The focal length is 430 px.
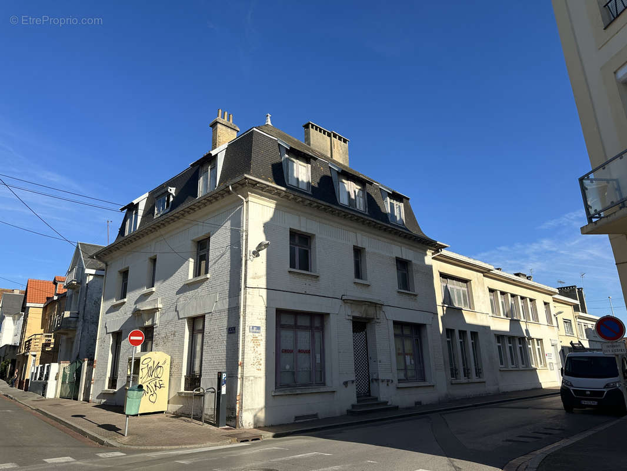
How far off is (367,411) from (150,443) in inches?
312

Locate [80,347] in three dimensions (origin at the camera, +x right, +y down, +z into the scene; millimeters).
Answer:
(-13295, 6370, 24391)

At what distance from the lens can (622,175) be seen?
772cm

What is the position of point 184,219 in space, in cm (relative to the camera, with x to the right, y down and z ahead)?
(-499, -63, 1658)

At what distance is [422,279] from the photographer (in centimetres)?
2055

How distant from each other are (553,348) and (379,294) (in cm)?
2081

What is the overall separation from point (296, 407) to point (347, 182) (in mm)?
9397

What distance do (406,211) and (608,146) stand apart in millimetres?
13109

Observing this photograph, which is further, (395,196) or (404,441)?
(395,196)

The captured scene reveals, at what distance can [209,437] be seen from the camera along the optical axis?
10.5m

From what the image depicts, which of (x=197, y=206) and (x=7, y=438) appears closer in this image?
(x=7, y=438)

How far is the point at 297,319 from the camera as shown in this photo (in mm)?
14711

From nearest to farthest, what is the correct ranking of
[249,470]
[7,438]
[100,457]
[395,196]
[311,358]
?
[249,470] < [100,457] < [7,438] < [311,358] < [395,196]

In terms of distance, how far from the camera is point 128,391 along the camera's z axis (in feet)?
36.1

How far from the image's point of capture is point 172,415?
14.3 m

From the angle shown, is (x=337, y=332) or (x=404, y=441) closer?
(x=404, y=441)

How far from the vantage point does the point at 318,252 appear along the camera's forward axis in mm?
15797

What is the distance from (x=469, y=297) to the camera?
24.2 metres

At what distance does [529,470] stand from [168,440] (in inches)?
308

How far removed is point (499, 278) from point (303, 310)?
685 inches

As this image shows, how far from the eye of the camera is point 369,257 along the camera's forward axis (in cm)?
1800

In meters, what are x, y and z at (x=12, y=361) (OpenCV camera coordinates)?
(-29.67, 12.39, 42.09)

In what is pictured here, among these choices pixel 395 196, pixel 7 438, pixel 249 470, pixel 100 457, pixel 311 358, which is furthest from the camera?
pixel 395 196
